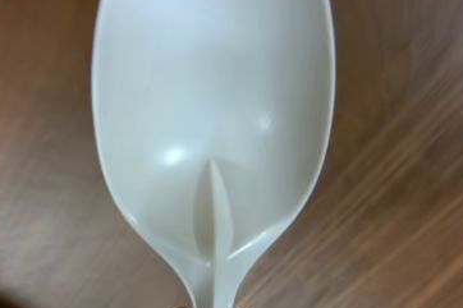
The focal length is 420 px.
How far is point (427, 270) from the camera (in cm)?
12.4
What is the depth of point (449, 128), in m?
0.11
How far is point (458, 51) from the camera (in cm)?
10.0
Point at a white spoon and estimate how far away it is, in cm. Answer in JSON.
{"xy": [212, 49], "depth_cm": 9.4}
